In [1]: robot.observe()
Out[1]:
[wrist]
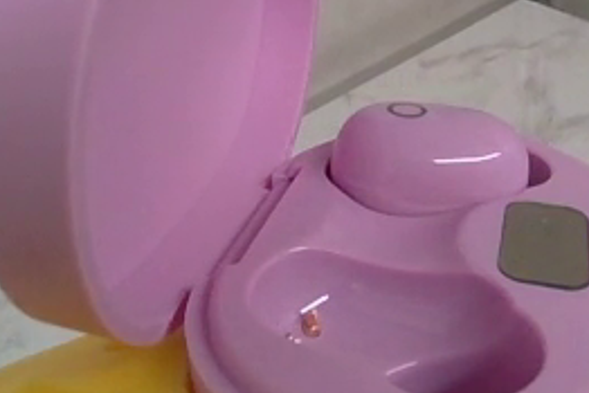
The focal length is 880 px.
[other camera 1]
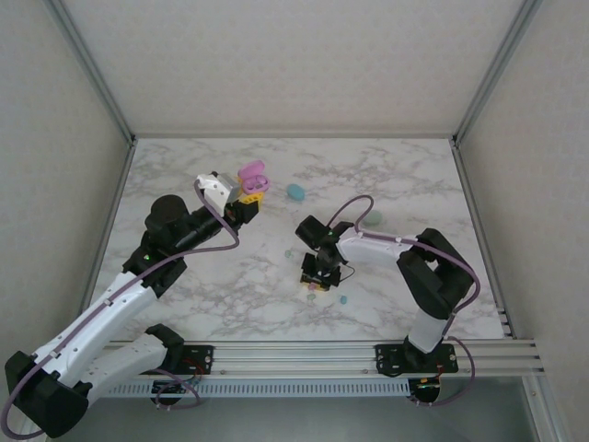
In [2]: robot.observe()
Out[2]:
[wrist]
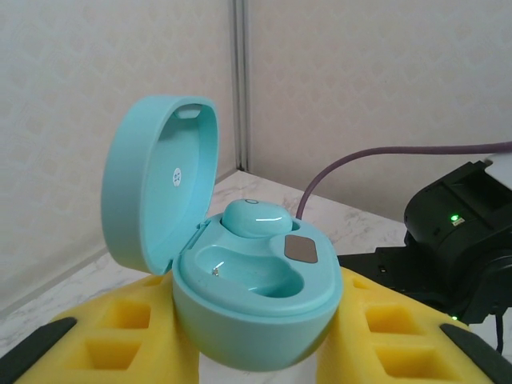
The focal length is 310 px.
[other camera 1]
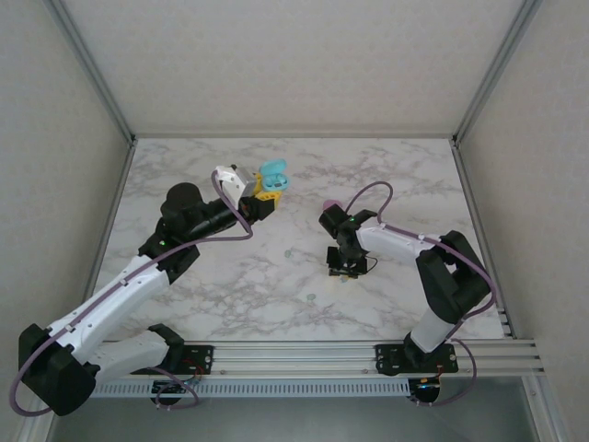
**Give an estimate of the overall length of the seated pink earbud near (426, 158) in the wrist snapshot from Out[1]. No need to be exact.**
about 21 mm

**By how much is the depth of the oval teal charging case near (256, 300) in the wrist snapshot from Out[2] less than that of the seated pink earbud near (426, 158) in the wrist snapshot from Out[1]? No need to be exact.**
31 mm

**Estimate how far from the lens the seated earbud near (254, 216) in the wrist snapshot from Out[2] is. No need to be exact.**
about 89 mm

